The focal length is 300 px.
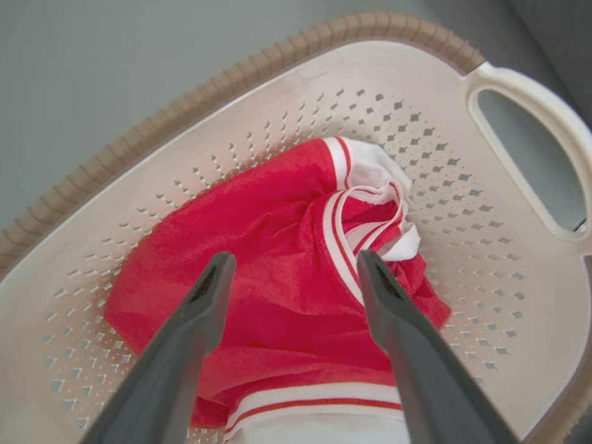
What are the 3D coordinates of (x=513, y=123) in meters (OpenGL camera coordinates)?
(0.251, 0.114, -0.352)

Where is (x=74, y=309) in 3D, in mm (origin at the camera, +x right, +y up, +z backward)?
(-133, -52, -173)

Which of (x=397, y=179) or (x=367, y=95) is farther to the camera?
(x=397, y=179)

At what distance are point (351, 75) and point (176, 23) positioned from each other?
0.713ft

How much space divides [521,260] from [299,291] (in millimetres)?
142

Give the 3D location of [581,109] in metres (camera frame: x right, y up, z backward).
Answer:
(0.278, 0.110, -0.292)

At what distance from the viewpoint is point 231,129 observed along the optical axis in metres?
0.166

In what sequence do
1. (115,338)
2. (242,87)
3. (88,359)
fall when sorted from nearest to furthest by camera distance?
1. (242,87)
2. (88,359)
3. (115,338)

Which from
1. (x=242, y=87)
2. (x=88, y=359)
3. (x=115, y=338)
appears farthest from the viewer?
(x=115, y=338)

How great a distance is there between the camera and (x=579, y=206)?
1.168 ft

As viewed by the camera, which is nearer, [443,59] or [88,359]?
[443,59]

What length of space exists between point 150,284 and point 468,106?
213 millimetres

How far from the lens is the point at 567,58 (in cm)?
27.1

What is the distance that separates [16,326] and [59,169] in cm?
18.2

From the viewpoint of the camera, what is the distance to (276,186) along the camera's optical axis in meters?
0.200

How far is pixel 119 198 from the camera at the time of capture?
0.486 ft

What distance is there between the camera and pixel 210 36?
0.296 metres

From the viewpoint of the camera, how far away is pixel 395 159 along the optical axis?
0.220 m

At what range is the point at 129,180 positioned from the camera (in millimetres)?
144

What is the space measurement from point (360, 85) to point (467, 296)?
0.174m

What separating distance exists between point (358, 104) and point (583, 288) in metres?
0.166

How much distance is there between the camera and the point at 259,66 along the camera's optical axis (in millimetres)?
150
